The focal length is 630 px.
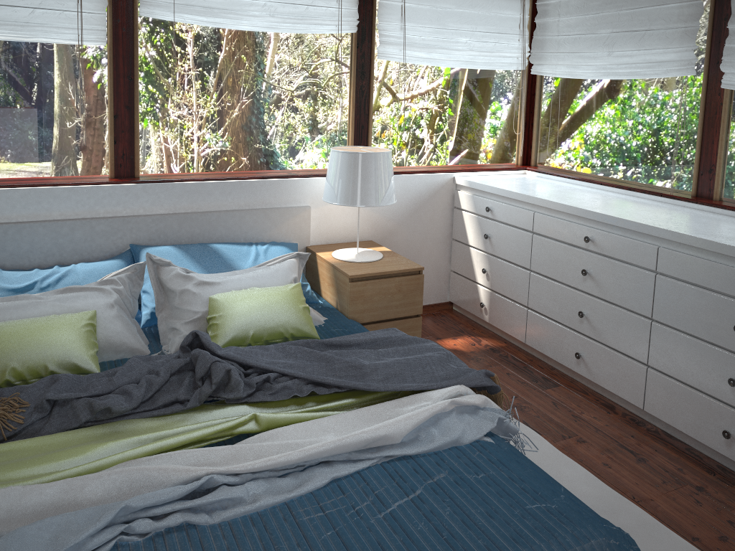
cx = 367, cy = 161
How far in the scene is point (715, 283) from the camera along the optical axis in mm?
2452

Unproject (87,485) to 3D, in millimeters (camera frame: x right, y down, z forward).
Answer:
(-730, 844, 1634)

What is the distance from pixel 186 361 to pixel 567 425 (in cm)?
166

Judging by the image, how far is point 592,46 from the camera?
3.78 m

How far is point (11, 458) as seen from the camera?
173 cm

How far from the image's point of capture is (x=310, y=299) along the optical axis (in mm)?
3251

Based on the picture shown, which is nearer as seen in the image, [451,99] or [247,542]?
[247,542]

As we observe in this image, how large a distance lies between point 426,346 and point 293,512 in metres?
0.90

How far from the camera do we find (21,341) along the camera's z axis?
2.29 metres

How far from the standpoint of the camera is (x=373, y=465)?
1882 mm

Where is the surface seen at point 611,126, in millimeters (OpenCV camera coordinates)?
(1479, -214, 3790)

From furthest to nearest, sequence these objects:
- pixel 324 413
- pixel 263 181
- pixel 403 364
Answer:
pixel 263 181 > pixel 403 364 > pixel 324 413

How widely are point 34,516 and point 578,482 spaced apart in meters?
1.78

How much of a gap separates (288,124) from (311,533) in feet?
7.81

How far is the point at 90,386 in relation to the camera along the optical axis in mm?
2022

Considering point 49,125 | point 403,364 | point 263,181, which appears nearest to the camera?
point 403,364

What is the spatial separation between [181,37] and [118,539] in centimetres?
242

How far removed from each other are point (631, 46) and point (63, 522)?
11.0 feet

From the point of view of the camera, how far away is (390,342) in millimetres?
2489

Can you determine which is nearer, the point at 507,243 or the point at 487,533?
the point at 487,533

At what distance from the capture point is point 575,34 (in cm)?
391

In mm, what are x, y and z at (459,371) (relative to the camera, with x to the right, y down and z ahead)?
(333, 759, 2261)

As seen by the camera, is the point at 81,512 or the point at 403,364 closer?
the point at 81,512
